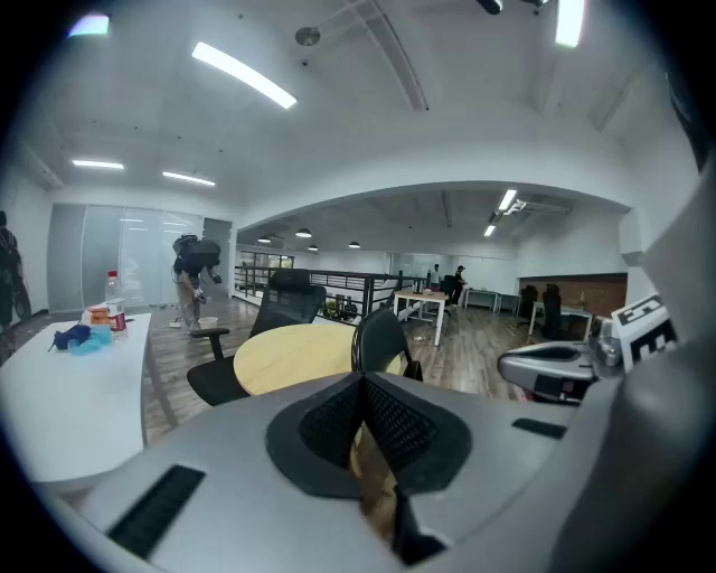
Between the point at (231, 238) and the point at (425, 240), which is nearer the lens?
The point at (231, 238).
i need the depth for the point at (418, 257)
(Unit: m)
7.09 m.
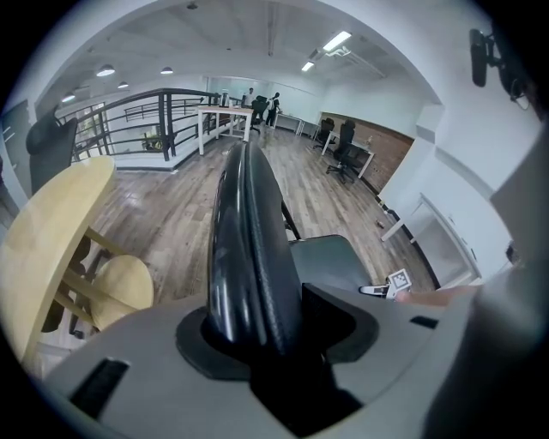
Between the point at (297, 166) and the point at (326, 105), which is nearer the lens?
The point at (297, 166).
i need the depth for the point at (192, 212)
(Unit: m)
1.06 m.
